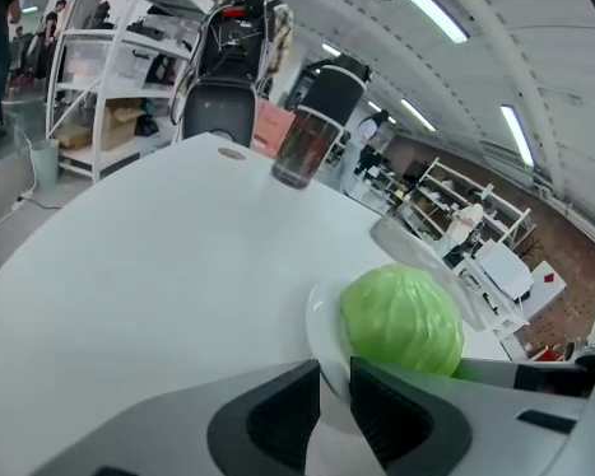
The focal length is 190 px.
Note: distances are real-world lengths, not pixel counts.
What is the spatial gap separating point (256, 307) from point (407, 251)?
387 mm

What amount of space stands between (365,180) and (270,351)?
385.1cm

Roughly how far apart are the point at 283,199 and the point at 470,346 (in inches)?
16.36

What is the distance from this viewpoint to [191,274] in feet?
0.462

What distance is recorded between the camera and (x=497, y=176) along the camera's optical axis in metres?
2.785

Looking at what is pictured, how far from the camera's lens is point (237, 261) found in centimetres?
17.2

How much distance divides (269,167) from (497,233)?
436.4cm

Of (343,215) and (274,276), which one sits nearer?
(274,276)

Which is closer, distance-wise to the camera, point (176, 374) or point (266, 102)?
point (176, 374)

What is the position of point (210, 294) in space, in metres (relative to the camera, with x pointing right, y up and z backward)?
(-0.064, -0.040, -0.135)

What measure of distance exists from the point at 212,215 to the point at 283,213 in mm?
103

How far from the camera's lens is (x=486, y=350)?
22.5 centimetres

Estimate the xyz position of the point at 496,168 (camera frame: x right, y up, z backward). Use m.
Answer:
(4.160, 1.705, -2.750)

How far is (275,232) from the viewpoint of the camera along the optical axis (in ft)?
0.768

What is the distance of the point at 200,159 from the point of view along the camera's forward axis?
300 mm

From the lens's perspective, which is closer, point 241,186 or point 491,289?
point 241,186

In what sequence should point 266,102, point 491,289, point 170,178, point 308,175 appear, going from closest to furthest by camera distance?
point 170,178 → point 308,175 → point 491,289 → point 266,102

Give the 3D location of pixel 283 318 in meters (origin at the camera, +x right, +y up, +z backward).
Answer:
(-0.012, -0.062, -0.142)

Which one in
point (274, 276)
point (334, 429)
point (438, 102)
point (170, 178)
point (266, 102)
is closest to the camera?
point (334, 429)

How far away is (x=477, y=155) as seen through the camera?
3.344 metres

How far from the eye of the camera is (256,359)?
4.30 inches

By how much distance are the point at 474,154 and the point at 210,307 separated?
5895mm

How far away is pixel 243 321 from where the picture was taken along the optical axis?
129mm
